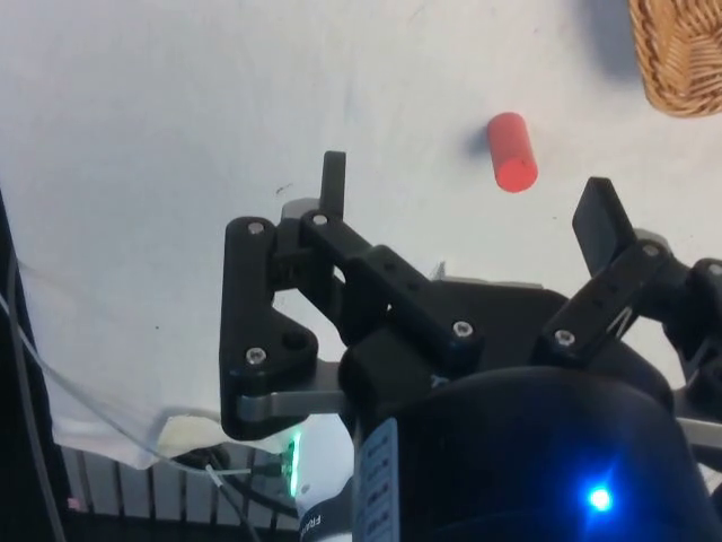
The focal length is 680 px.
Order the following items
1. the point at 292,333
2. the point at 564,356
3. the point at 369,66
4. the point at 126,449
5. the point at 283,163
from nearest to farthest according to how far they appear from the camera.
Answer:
the point at 564,356 < the point at 292,333 < the point at 369,66 < the point at 283,163 < the point at 126,449

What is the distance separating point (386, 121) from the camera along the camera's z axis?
0.506 m

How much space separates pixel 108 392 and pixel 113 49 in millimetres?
384

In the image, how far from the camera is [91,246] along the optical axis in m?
0.589

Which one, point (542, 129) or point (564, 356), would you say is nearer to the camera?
point (564, 356)

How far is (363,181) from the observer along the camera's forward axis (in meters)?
0.541

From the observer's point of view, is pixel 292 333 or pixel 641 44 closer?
pixel 292 333

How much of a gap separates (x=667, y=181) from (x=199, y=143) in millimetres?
363

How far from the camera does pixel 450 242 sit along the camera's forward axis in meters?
0.582

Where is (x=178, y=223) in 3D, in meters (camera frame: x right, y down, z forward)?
(-0.153, -0.050, 0.572)

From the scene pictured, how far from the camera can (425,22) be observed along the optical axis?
45.6 cm

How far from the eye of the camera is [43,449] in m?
0.790

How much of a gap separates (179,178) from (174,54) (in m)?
0.103

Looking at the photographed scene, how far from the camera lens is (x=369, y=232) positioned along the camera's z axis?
22.62 inches

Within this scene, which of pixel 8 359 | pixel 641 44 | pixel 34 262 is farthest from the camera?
pixel 8 359

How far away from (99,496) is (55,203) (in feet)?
1.474

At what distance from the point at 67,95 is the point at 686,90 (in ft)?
1.375

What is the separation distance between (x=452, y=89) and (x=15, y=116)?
1.046ft

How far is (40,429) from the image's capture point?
767 millimetres

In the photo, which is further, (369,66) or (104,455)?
(104,455)

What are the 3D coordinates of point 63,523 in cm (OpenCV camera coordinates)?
(-38.2, 30.6, 88.2)

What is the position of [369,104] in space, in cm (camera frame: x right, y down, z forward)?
(0.5, -12.9, 49.7)

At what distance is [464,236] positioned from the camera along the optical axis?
0.578 m
